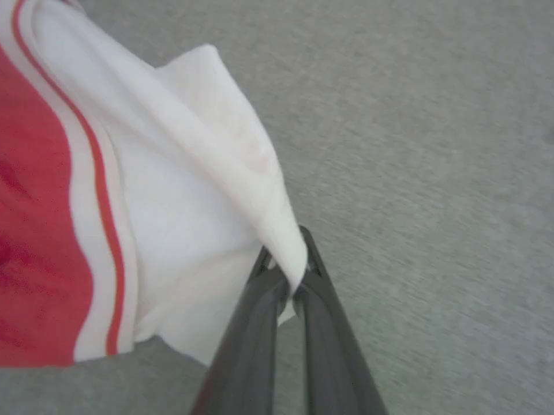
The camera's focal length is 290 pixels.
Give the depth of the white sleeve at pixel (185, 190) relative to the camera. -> 10 centimetres
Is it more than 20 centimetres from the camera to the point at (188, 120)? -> nope
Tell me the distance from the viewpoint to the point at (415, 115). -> 12 centimetres
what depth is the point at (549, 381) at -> 11 centimetres
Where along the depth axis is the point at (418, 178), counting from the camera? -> 11 centimetres
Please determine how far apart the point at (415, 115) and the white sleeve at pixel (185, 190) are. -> 10 centimetres
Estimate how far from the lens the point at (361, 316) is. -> 10 centimetres
